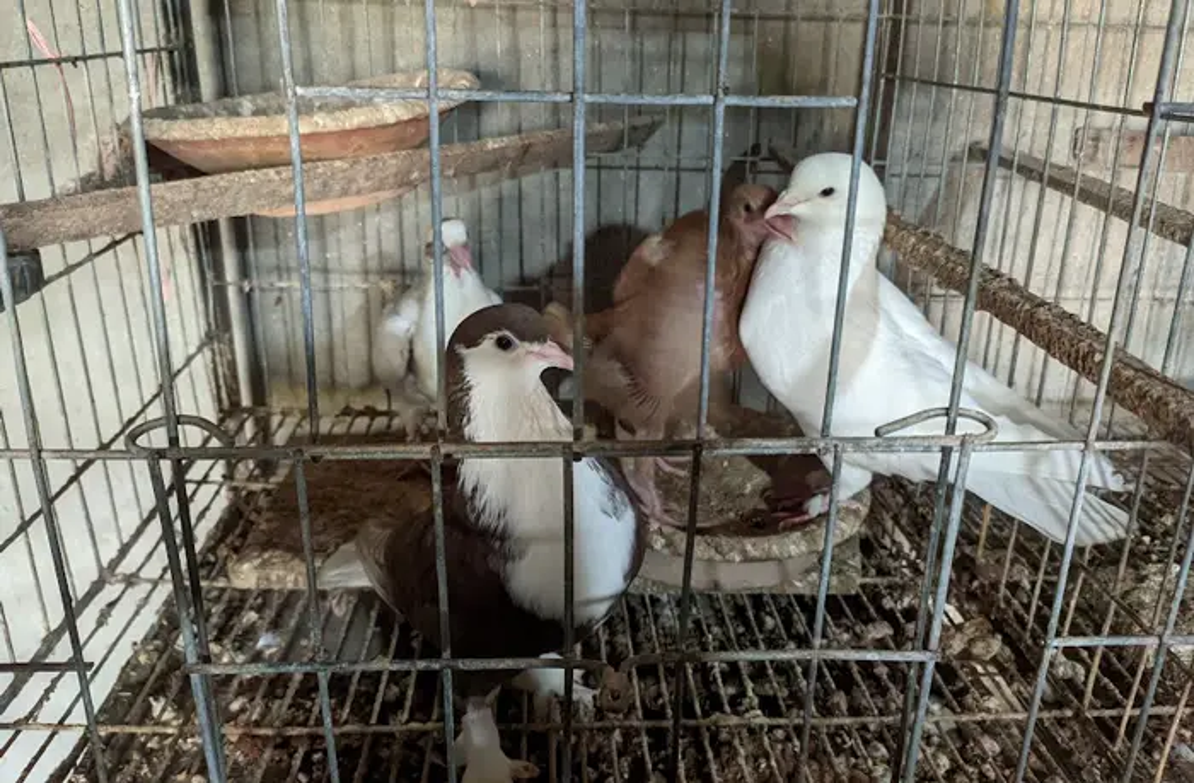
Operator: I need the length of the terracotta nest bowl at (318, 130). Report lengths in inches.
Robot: 9.8 in
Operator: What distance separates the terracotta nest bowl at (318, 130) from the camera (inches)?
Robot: 39.2 in
